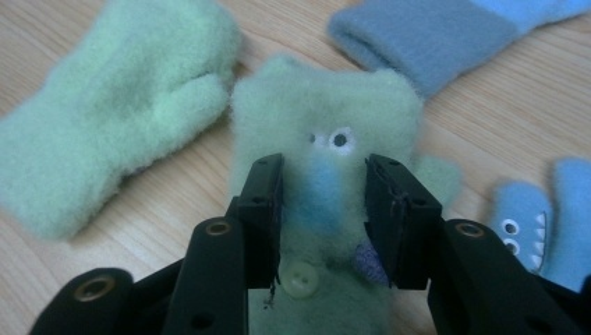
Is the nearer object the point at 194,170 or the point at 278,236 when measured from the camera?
the point at 278,236

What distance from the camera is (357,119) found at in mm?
106

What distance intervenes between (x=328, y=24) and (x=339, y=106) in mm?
53

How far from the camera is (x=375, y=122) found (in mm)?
105

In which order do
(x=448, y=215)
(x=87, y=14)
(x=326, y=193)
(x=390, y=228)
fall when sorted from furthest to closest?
(x=87, y=14), (x=448, y=215), (x=326, y=193), (x=390, y=228)

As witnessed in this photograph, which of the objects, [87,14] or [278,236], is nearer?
[278,236]

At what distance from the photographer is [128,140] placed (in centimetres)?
11.2

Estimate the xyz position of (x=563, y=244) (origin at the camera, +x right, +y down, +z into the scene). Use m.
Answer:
(0.091, 0.026, 0.102)

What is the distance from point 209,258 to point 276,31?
0.130 metres

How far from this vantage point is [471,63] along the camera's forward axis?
5.07 inches

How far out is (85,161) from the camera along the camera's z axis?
0.108 m

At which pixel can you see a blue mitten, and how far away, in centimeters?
(446,35), 12.9 centimeters

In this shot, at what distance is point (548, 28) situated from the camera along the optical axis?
15.0 centimetres

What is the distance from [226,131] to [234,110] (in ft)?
0.083

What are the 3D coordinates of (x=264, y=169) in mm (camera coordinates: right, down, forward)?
(-8, 1, 84)

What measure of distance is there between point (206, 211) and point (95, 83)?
0.207ft

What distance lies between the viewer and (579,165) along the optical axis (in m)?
0.116

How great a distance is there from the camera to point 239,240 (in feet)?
0.205
